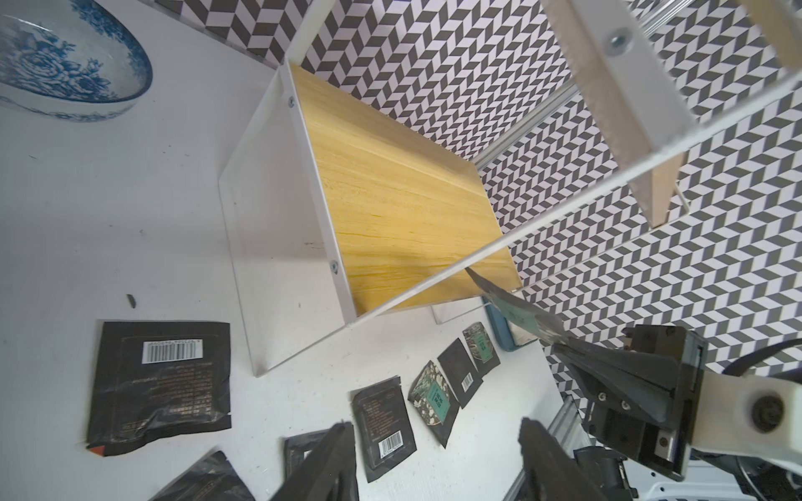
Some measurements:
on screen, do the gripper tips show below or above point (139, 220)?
below

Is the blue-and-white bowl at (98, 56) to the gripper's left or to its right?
left

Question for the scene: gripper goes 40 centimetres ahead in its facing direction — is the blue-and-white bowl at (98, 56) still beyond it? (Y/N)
N

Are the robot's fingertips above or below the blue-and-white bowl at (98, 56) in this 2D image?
below

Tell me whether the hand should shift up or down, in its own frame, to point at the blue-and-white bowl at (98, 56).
up

